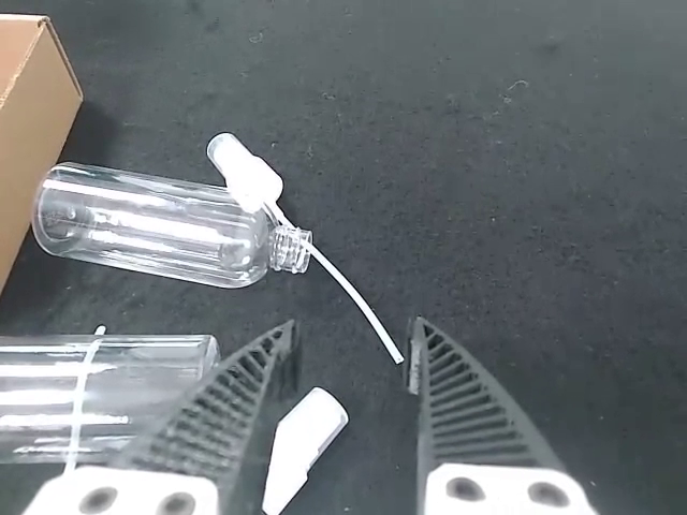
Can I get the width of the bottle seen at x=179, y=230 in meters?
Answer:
about 0.042m
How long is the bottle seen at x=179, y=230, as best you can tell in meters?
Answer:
about 0.113m
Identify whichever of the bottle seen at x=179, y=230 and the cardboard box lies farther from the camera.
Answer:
the cardboard box
